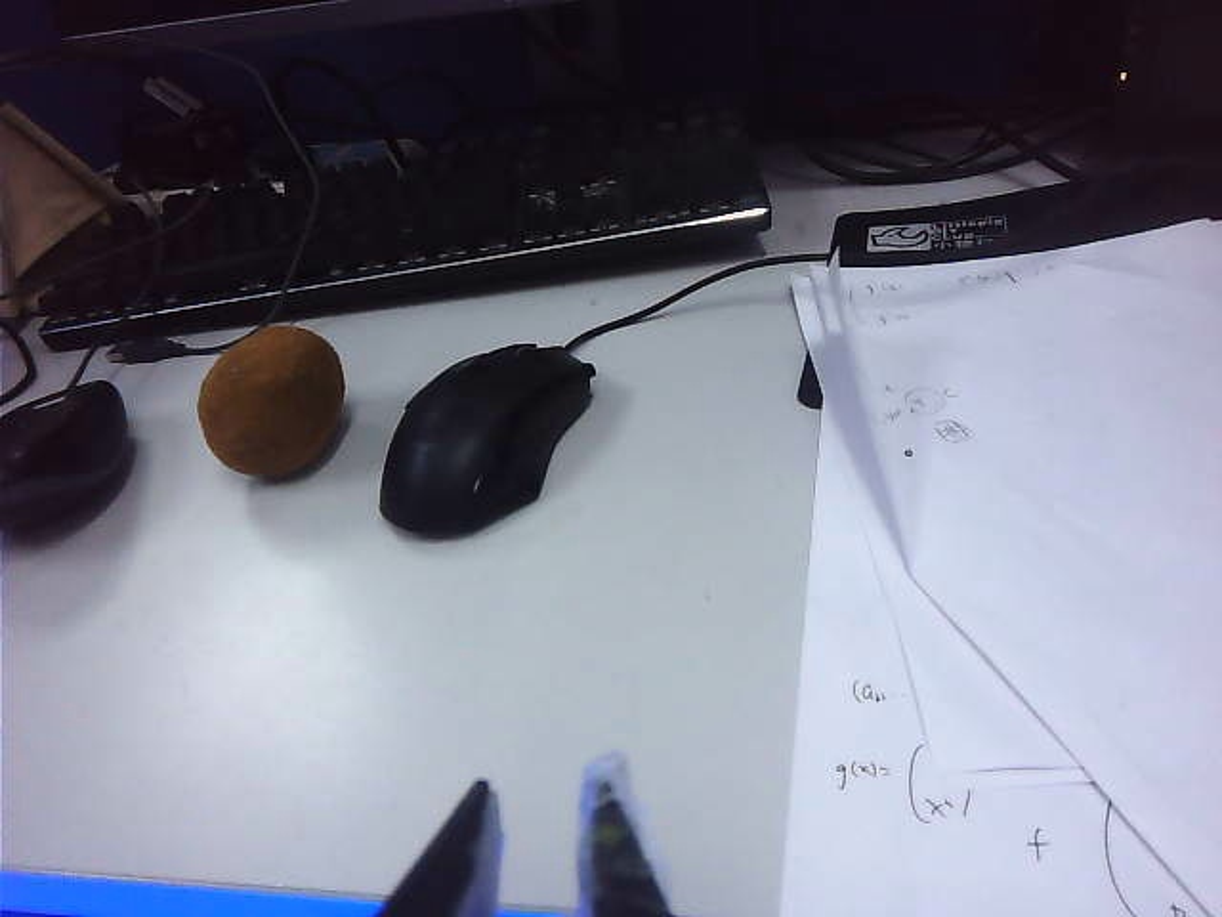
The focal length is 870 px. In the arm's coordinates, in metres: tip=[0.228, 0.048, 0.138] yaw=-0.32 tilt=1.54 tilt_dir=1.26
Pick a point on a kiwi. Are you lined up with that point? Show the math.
Kiwi: pixel (272, 400)
Where the gripper would land if lowered vertically: below the picture
Gap right in the picture ≈ -0.153 m
Gap up in the picture ≈ 0.246 m
Picture right, in the arm's axes = (cos(yaw), sin(yaw)) = (cos(-0.32), sin(-0.32)) = (0.949, -0.315)
Picture up, in the arm's axes = (-sin(yaw), cos(yaw)) = (0.315, 0.949)
Move = gap right · picture right + gap up · picture up = -0.153 · (0.949, -0.315) + 0.246 · (0.315, 0.949) = (-0.068, 0.282) m
Target = tip + move = (0.228, 0.048) + (-0.068, 0.282) = (0.160, 0.330) m
Length of the move = √((-0.068)² + 0.282²) = 0.290 m
Lined up (within 0.02 m)? 0.290 ≥ 0.02, so no
